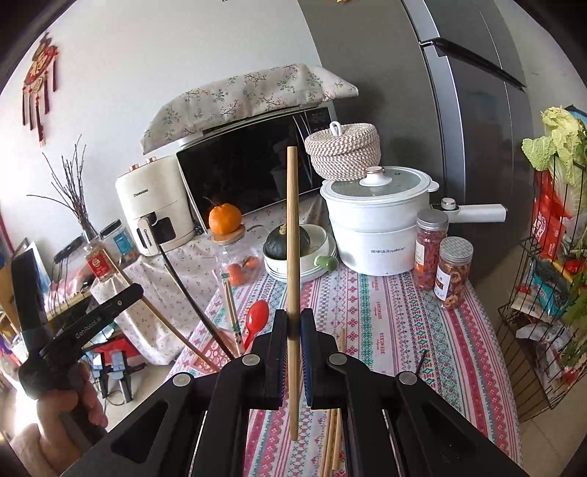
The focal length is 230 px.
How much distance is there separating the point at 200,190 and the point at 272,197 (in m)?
0.204

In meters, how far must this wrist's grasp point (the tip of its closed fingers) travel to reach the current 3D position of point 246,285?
0.433

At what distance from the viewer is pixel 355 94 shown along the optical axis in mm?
485

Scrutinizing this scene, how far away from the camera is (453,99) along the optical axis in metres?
0.319

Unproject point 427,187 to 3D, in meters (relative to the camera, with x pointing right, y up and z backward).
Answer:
(0.238, 0.127, -0.341)

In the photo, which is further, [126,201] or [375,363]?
[126,201]

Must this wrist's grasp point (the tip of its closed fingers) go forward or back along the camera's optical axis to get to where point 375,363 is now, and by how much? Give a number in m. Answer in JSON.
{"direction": "forward", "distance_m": 0.168}

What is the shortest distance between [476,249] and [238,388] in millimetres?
768

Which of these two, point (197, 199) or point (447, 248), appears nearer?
point (447, 248)

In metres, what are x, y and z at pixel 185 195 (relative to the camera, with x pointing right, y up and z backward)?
(-0.354, 0.203, -0.653)

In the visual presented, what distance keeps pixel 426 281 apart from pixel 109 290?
934 mm

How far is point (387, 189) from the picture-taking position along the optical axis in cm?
37.4

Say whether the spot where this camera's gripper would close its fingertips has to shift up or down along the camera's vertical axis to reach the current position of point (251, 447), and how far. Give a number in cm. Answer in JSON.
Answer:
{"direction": "down", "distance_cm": 22.3}

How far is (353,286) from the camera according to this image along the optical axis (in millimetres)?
449

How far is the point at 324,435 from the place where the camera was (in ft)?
0.739

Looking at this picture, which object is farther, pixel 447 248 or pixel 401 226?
pixel 401 226

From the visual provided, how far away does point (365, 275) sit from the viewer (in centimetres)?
46.8

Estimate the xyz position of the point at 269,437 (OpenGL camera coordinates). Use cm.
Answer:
(-3.5, -24.6, -23.6)

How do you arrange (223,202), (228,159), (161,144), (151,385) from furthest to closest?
(151,385), (223,202), (228,159), (161,144)

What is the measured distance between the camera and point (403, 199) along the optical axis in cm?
32.9

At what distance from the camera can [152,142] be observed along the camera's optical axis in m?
0.402

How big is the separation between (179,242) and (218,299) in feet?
0.883

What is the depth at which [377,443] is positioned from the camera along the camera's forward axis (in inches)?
1.59

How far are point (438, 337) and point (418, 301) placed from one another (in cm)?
8.6

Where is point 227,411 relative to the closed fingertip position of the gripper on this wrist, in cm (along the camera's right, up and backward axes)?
(-2.0, -0.7, 7.8)

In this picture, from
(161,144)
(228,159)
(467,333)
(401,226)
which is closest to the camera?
(467,333)

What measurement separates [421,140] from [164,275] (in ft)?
2.894
